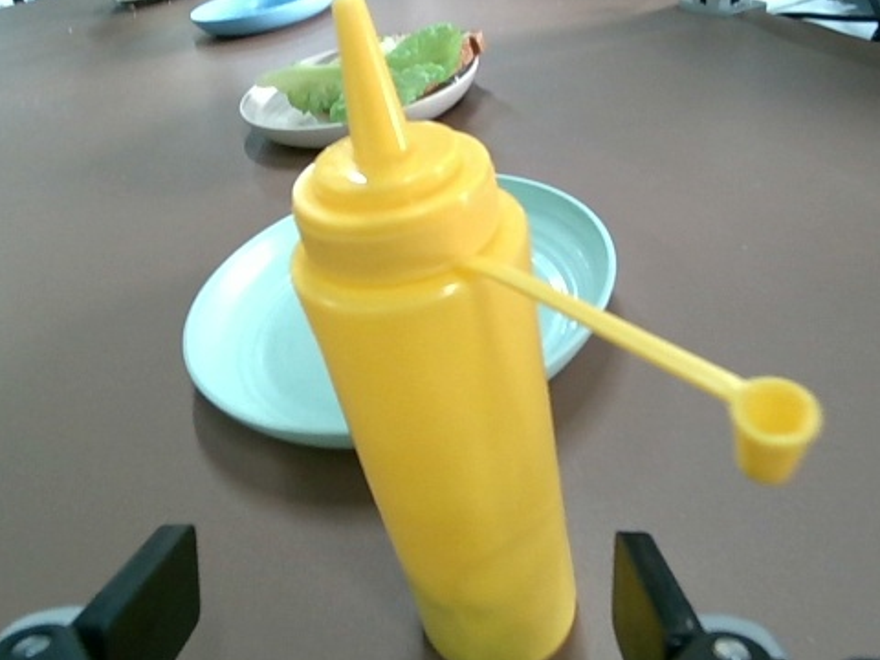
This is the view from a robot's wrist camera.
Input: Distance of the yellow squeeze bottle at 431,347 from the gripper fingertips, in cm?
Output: 6.3
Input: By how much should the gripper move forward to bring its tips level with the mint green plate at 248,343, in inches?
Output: 6.7
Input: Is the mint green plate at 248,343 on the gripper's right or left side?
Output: left
